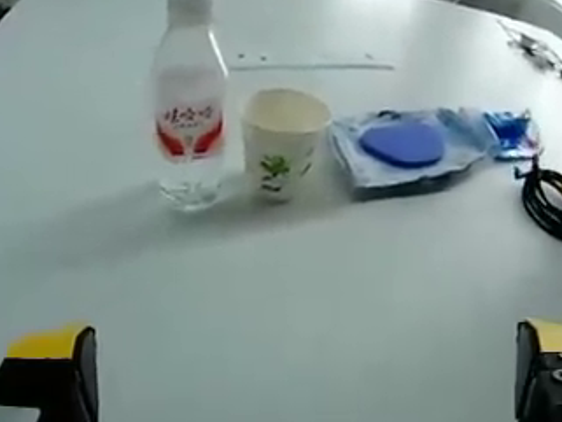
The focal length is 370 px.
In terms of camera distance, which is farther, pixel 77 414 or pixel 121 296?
pixel 121 296

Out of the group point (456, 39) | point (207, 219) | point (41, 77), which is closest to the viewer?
point (207, 219)

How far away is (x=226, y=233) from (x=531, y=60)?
3.502 ft

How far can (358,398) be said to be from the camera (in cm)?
21.8

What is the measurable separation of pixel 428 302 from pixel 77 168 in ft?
1.089

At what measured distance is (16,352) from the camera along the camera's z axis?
7.9 centimetres

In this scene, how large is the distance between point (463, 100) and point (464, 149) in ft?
0.614

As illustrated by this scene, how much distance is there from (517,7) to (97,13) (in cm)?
252.3

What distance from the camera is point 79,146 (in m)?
0.336

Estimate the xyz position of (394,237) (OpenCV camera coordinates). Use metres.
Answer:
(0.100, 0.024, 0.317)

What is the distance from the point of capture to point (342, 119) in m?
0.422

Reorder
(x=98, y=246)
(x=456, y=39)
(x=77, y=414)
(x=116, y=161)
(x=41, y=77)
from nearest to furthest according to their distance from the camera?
(x=77, y=414) → (x=98, y=246) → (x=116, y=161) → (x=41, y=77) → (x=456, y=39)

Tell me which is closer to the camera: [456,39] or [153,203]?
[153,203]

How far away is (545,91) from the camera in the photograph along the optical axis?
0.686m

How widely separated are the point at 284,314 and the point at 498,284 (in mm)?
198

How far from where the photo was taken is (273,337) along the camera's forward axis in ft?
0.795

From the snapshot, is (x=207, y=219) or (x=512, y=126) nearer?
(x=207, y=219)

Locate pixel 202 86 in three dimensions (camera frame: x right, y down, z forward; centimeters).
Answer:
(-5.0, -7.8, 22.1)

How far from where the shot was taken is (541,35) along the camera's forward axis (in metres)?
1.249

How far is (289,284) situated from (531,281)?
239 mm

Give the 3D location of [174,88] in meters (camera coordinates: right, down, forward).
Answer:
(-0.068, -0.075, 0.217)

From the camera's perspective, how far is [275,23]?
0.628 meters

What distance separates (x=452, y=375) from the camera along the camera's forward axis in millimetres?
232
